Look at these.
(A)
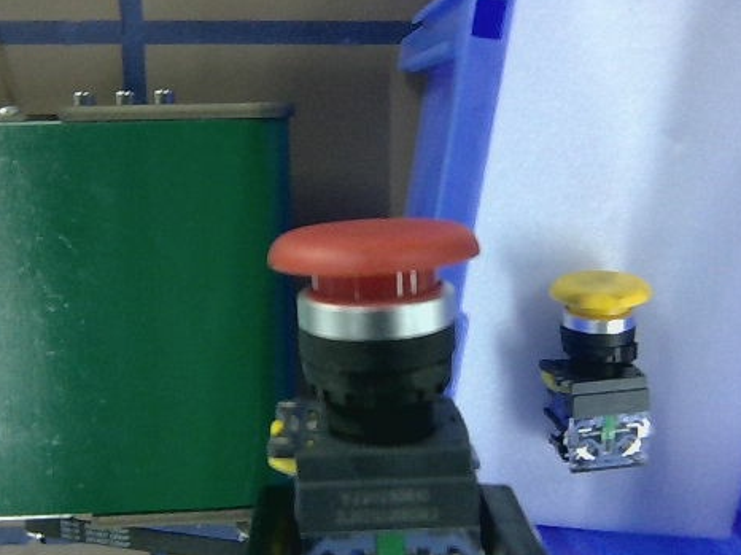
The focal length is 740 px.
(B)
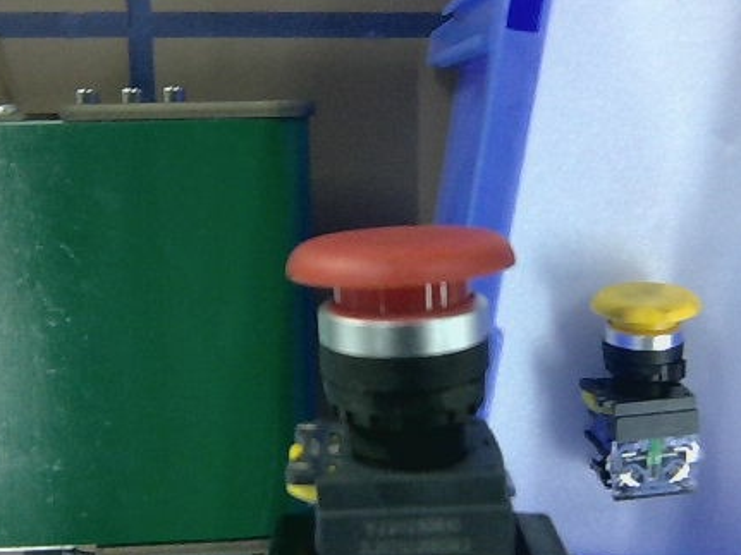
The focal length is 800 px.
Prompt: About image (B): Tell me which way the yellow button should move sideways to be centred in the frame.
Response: Left.

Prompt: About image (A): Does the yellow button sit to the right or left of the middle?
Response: Right.

